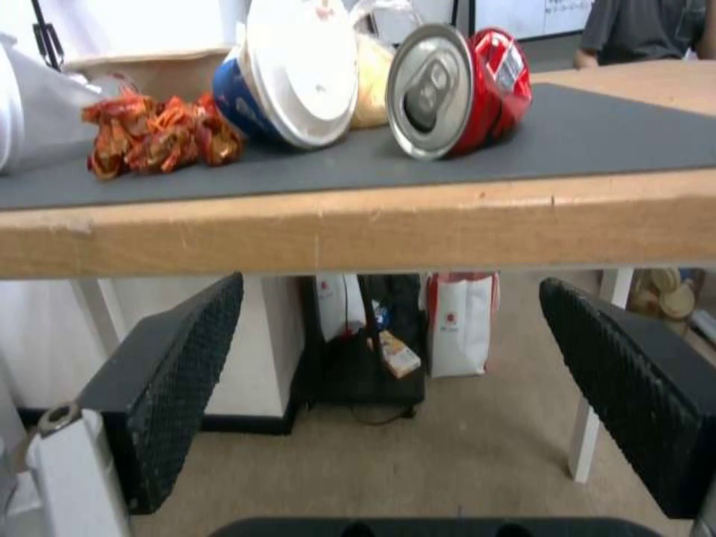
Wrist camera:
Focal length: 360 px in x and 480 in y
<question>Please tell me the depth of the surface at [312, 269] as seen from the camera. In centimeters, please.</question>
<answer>approx. 16.1 centimeters</answer>
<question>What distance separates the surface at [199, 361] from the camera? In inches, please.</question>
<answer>approx. 3.5 inches</answer>
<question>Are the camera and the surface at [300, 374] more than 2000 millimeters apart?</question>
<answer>no</answer>
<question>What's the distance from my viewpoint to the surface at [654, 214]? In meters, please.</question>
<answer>approx. 0.129 meters</answer>
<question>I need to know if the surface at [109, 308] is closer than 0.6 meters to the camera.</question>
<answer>no</answer>
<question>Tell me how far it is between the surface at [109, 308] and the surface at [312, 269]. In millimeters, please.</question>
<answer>approx. 1063 millimeters</answer>
